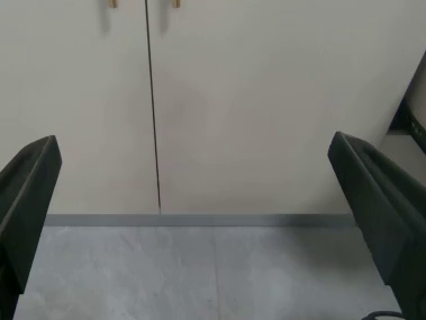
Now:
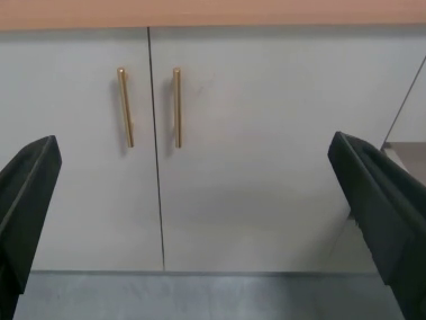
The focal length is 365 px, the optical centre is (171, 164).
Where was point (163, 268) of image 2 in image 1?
[159, 212]
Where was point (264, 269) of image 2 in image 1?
[275, 212]
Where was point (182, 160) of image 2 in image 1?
[181, 37]
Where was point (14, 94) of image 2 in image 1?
out of view
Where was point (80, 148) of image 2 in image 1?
[49, 17]
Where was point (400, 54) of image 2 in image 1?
out of view
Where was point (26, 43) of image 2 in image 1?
out of view
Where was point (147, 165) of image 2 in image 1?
[136, 44]
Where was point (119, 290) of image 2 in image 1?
[107, 241]
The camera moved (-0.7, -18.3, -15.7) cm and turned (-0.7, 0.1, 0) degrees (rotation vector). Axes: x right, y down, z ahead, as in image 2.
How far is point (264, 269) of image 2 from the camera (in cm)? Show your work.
Match in image 1: (275, 212)
Lens distortion: small
Without the rotation = (275, 212) rotated by (0.7, -0.1, 0) degrees = (274, 207)
Parallax in y = 207 - 269 = -62 px
Pixels from centre = 207 - 164 = 43 px
Depth = (focal length * move down - pixels from centre * move ahead) / parallax = (365 * (-18.3) - 43 * (-15.7)) / (-62) = (-6679.5 - (-675.1)) / (-62) = -6004.4 / (-62) = 96.8 cm
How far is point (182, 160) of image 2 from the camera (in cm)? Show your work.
Match in image 1: (181, 37)
Lens distortion: small
Without the rotation = (181, 37) rotated by (0.7, -0.1, 0) degrees = (180, 32)
Parallax in y = 32 - 160 = -128 px
Pixels from centre = 32 - 164 = -132 px
Depth = (focal length * move down - pixels from centre * move ahead) / parallax = (365 * (-18.3) - (-132) * (-15.7)) / (-128) = (-6679.5 - 2072.4) / (-128) = -8751.9 / (-128) = 68.4 cm
